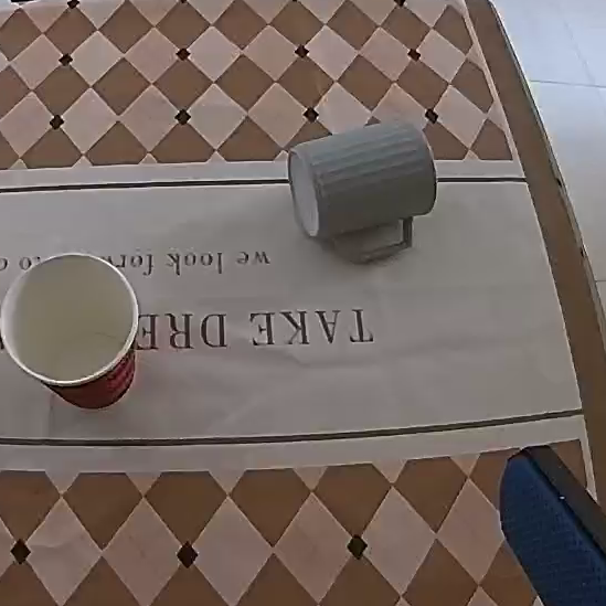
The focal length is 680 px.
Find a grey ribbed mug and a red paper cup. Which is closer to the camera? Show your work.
Grey ribbed mug: pixel (360, 185), depth ~ 51.3 cm
Red paper cup: pixel (71, 315), depth ~ 44.9 cm
Comparison: 44.9 < 51.3
Closer to the camera: red paper cup
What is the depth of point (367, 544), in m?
0.452
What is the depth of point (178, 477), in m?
0.478
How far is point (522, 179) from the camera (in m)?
0.601
